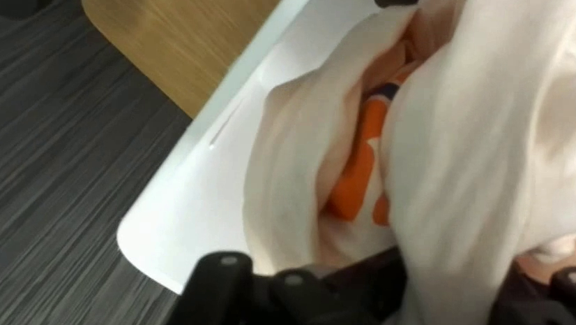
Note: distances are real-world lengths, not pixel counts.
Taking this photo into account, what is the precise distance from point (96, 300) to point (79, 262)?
0.038m

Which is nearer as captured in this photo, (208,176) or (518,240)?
(518,240)

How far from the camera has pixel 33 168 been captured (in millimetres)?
485

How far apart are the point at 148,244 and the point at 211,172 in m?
0.060

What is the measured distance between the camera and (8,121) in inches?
19.47

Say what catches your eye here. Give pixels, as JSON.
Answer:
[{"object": "light cloth", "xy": [476, 131]}]

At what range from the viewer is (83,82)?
22.18 inches

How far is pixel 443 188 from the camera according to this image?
0.386ft

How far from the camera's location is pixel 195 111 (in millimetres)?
416

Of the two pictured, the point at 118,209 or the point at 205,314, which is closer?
the point at 205,314

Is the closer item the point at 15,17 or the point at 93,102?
the point at 15,17

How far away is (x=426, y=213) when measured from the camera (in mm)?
119

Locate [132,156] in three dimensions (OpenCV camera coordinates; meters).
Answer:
(-0.161, -0.006, 0.550)

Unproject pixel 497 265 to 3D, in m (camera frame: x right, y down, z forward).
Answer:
(0.047, 0.023, 0.112)

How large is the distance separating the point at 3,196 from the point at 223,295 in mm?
418

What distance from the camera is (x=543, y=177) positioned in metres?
0.113

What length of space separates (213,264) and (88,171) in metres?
0.428

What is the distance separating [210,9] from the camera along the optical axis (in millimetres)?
348
